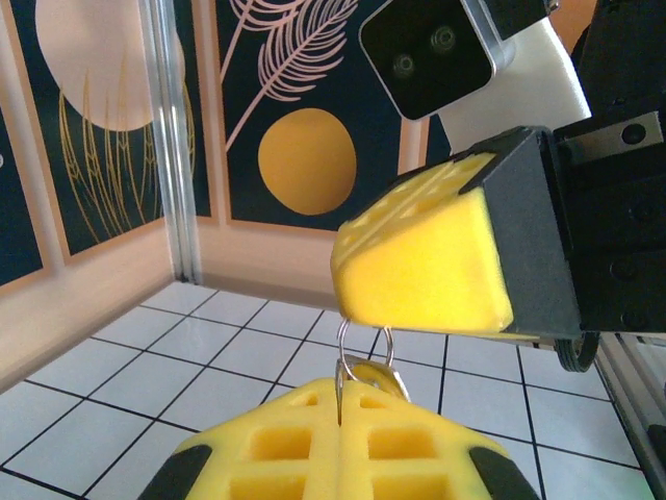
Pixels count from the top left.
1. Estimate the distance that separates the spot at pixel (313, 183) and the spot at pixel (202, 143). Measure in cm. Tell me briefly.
22.1 cm or so.
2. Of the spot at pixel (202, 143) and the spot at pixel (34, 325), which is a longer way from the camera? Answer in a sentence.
The spot at pixel (202, 143) is deeper.
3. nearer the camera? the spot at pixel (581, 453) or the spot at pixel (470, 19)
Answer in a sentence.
The spot at pixel (470, 19) is closest.
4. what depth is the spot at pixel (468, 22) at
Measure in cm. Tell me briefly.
About 13.0 cm from the camera.
